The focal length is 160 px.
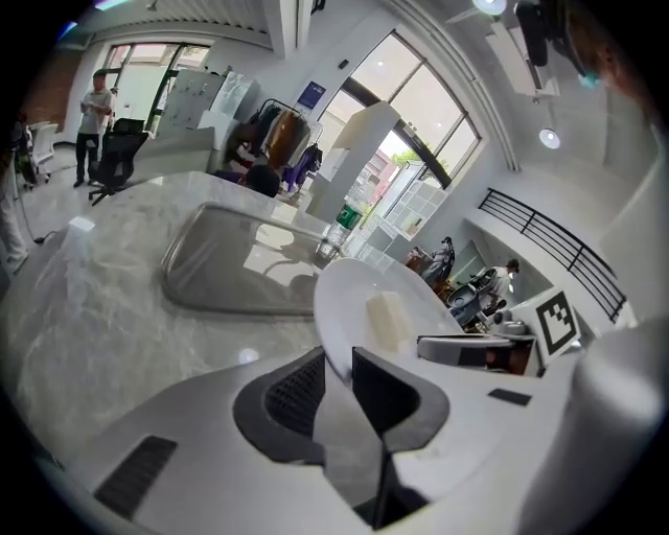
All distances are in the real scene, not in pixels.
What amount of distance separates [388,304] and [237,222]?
319 millimetres

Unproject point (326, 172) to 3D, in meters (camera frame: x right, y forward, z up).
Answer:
(-0.129, 1.851, 1.231)

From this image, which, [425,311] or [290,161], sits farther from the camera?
[290,161]

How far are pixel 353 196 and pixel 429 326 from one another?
0.44 metres

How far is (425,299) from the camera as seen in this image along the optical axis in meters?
0.61

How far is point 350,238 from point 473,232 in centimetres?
604.5

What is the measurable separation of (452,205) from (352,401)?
5071mm

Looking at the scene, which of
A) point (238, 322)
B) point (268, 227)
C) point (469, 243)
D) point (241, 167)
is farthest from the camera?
point (469, 243)

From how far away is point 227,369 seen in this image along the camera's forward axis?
0.371 ft

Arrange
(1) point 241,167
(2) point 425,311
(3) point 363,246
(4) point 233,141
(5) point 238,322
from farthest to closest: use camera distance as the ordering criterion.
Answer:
1. (1) point 241,167
2. (4) point 233,141
3. (3) point 363,246
4. (2) point 425,311
5. (5) point 238,322

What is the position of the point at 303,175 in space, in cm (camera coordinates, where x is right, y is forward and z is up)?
(-55.9, 241.5, 158.1)

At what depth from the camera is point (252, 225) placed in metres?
0.31

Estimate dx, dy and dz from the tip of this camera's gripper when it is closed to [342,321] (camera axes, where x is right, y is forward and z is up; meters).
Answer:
(-0.003, 0.014, 0.010)

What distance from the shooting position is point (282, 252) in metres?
0.30

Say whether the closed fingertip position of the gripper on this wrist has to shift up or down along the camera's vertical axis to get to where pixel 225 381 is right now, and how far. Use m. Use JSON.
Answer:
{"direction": "down", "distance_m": 0.048}

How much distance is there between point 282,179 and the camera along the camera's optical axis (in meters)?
2.41

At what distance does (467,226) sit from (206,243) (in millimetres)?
6100

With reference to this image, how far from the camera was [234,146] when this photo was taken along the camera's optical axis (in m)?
1.73

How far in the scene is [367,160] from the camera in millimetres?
1510

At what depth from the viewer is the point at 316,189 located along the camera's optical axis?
6.552 ft

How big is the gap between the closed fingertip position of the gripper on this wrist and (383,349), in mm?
57

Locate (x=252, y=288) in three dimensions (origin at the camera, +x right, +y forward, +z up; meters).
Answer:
(-0.114, 0.198, -0.029)

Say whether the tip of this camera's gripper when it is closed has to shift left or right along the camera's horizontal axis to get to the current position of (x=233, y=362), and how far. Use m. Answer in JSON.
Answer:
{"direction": "left", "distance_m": 0.106}

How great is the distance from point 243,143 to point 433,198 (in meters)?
3.38

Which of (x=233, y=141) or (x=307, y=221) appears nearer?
(x=307, y=221)

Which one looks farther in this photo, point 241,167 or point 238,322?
point 241,167

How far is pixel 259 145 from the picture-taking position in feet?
5.94
